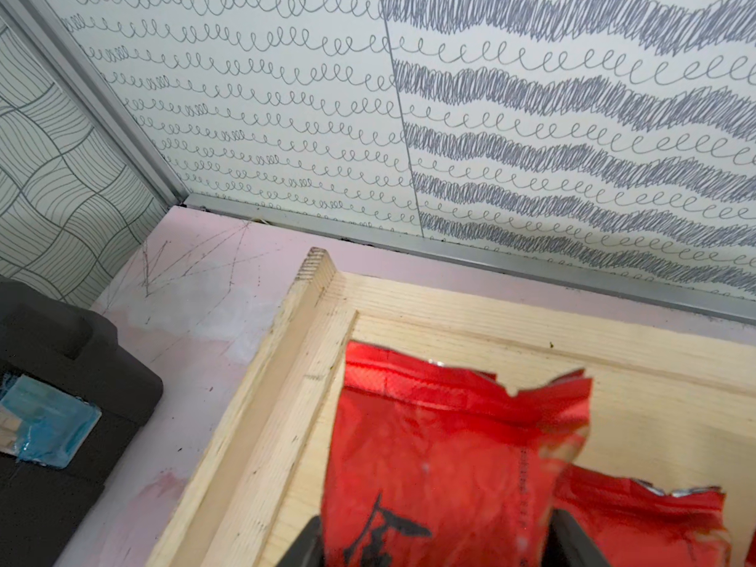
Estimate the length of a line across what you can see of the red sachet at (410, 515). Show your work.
Real span ~ 4.2 cm
Endpoints: (322, 506), (547, 530)
Apparent span = sqrt((547 - 322)**2 + (530 - 506)**2) = 226 px
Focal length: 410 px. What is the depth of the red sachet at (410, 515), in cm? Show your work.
Depth = focal length * real span / apparent span = 410 * 4.2 / 226 = 7.6 cm
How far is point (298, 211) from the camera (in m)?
0.565
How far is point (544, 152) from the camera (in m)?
0.371
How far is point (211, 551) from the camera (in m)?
0.146
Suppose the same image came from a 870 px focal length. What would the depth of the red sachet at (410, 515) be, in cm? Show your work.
Depth = focal length * real span / apparent span = 870 * 4.2 / 226 = 16.2 cm
